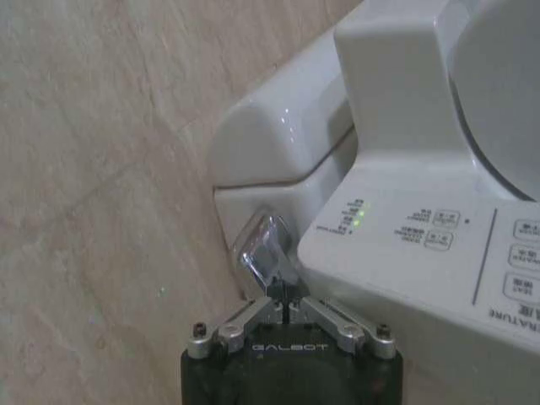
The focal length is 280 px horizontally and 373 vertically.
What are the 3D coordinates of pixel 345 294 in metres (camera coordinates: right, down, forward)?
(0.037, 0.034, 0.140)

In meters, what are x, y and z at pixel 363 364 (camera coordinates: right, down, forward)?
(0.038, 0.050, 0.114)

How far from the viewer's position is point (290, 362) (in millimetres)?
117

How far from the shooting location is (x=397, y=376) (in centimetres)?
11.2

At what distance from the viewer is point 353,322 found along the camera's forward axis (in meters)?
0.127

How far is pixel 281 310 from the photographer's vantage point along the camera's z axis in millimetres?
147

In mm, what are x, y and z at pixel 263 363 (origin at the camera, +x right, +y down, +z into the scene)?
(-4, 50, 116)

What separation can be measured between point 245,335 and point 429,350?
86 millimetres

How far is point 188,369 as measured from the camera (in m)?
0.110

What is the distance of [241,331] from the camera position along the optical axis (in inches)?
4.85

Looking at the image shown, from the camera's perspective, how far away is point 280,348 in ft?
0.405

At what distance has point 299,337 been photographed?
5.05 inches

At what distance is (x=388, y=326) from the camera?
0.120 metres

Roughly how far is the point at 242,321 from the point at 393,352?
0.222ft
